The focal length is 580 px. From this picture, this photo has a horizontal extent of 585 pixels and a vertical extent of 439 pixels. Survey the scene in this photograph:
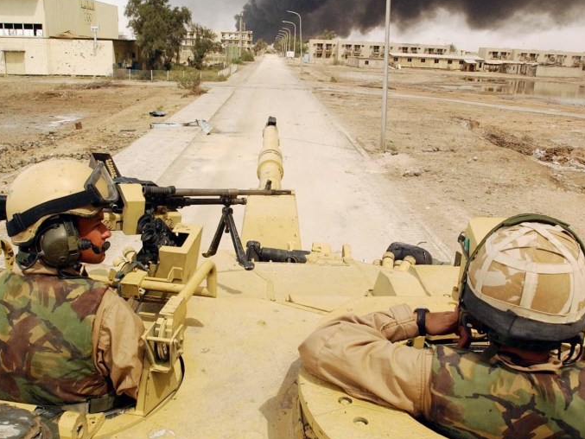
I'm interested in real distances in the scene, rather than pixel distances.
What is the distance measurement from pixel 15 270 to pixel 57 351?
0.46 metres

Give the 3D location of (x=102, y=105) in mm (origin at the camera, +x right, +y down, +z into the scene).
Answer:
(-10618, -6343, 32397)

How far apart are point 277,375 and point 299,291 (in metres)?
1.57

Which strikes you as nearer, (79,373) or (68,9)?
(79,373)

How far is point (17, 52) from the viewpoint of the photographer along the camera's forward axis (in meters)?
48.8

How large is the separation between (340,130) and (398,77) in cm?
4763

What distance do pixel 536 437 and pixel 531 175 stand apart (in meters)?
15.1

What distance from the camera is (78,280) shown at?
7.75 ft

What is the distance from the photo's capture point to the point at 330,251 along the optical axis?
235 inches

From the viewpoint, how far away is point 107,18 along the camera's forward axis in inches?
2569

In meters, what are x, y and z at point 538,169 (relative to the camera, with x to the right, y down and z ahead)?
(7.08, -1.43, 16.87)

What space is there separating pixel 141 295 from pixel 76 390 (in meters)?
1.12

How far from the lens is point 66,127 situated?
79.9 ft

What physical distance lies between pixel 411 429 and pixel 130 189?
2.55 meters

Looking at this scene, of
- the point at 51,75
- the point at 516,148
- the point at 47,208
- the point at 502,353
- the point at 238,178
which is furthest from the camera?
the point at 51,75

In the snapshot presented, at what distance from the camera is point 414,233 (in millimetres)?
10650

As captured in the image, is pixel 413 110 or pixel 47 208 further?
pixel 413 110

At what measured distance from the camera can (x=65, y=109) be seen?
31.1 metres

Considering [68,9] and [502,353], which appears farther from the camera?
[68,9]

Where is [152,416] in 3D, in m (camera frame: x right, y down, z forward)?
(-0.64, 0.90, 2.64)

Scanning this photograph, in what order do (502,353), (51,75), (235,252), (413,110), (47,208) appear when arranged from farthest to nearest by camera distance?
(51,75) > (413,110) > (235,252) > (47,208) > (502,353)

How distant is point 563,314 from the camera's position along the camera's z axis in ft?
6.08

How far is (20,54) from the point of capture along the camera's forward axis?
160 ft
